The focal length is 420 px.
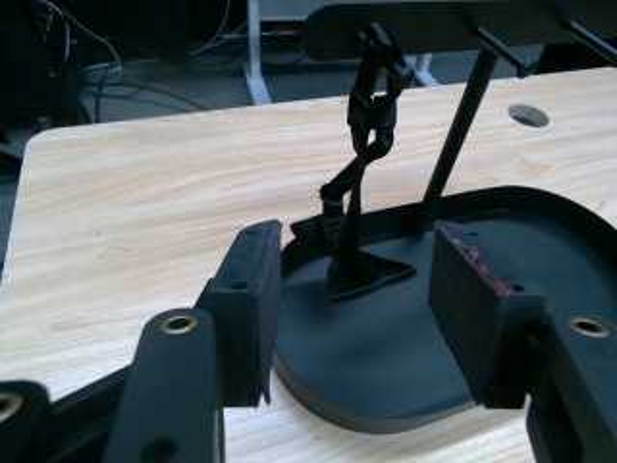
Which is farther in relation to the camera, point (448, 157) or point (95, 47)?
point (95, 47)

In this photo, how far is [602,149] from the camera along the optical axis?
1.525 feet

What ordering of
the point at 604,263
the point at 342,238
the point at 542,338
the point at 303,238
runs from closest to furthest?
1. the point at 542,338
2. the point at 342,238
3. the point at 303,238
4. the point at 604,263

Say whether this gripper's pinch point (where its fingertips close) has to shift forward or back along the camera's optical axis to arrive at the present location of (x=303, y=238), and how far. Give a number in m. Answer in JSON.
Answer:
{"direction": "forward", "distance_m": 0.167}

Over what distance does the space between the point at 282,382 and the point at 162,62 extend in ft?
5.746

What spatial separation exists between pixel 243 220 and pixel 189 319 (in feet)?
0.949

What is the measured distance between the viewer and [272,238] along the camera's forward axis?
3.76 inches

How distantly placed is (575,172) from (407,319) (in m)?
0.277

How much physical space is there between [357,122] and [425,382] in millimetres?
180

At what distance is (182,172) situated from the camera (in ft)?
1.280

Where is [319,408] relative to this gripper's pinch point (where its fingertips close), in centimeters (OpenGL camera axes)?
(-0.6, -9.7, -13.2)

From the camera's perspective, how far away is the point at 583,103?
0.531 m

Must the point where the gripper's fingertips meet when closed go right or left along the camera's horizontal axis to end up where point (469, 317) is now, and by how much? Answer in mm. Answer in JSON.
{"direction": "right", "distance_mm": 20}

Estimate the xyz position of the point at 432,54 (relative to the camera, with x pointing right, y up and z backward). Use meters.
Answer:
(0.585, 0.830, -1.946)

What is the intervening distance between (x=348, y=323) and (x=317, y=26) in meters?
0.197

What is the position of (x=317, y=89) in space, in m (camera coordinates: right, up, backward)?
(0.035, 0.569, -1.672)

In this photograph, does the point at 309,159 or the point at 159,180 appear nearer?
the point at 159,180

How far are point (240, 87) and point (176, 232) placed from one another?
142.8 centimetres

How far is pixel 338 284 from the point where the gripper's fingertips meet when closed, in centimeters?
11.0

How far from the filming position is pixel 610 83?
571 millimetres

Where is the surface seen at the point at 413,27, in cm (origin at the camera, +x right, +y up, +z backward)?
(4.8, 9.3, -18.9)

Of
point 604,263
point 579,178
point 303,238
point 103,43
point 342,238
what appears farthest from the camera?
point 103,43

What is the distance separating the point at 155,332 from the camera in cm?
6.6

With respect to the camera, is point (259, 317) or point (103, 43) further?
point (103, 43)

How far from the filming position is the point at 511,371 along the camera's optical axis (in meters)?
0.074

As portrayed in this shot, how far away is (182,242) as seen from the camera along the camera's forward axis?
1.105 feet

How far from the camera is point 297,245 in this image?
0.311 meters
